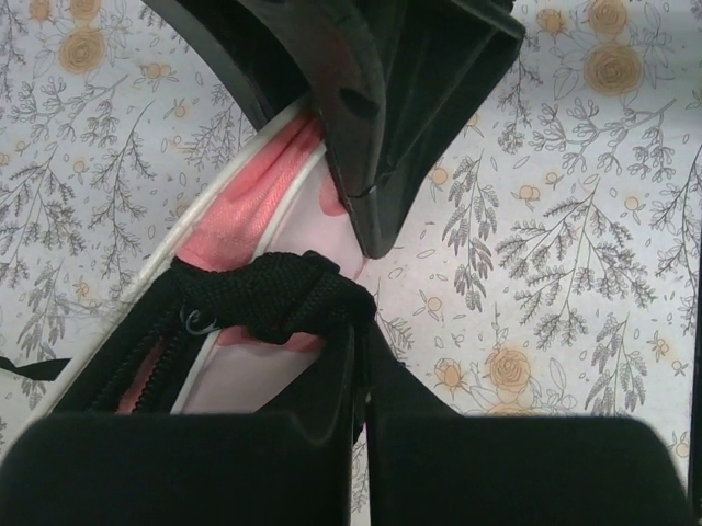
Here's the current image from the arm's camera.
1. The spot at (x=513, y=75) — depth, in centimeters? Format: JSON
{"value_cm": 33.4}
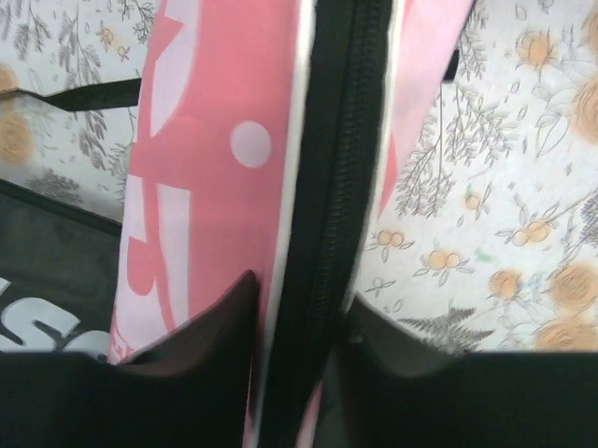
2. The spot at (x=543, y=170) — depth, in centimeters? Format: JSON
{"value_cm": 23.5}
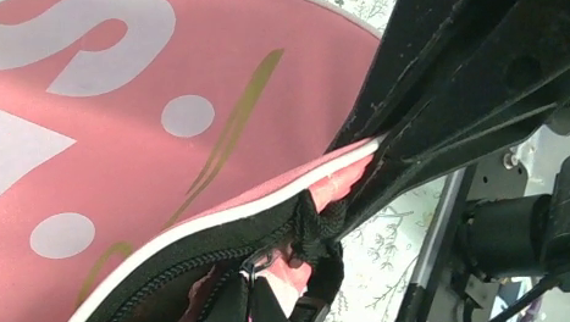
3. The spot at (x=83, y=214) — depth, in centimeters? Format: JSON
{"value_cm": 16.9}
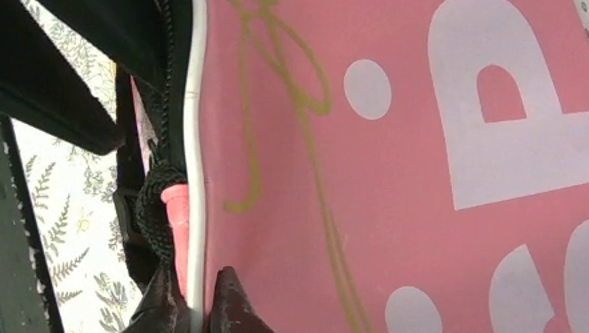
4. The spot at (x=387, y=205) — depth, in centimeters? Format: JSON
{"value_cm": 17.9}
